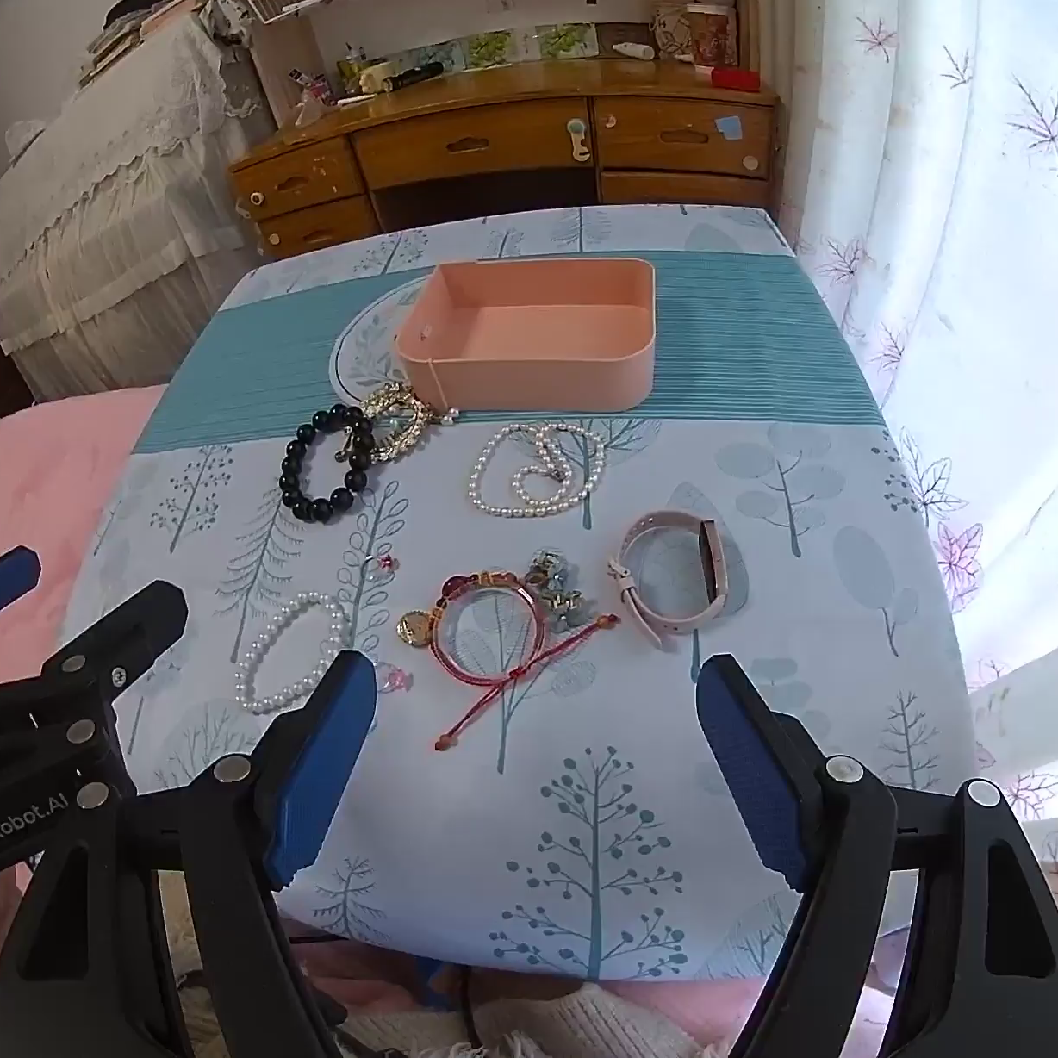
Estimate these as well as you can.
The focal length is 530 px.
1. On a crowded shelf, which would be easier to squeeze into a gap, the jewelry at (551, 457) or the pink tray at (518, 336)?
The jewelry.
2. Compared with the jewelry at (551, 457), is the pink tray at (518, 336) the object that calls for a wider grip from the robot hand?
Yes.
